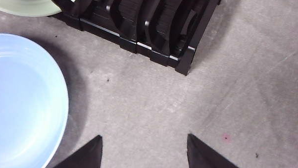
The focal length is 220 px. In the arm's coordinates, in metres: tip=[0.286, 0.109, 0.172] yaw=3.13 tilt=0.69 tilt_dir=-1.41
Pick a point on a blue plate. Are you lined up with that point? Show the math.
Blue plate: at (16, 114)
Spot straight below the gripper: (160, 150)
Error right in the image ~ -0.181 m
Error up in the image ~ 0.043 m
Image right, in the arm's axes = (cos(yaw), sin(yaw)) = (cos(3.13), sin(3.13)) = (-1.000, 0.012)
Image up, in the arm's axes = (-sin(yaw), cos(yaw)) = (-0.012, -1.000)
Move = error right * image right + error up * image up = -0.181 * (-1.000, 0.012) + 0.043 * (-0.012, -1.000) = (0.180, -0.045) m
New position = tip + move = (0.286, 0.109) + (0.180, -0.045) = (0.466, 0.064) m
Distance to move = sqrt(0.180**2 + (-0.045)**2) = 0.186 m
Lined up (within 0.02 m)? 0.186 >= 0.02, so no
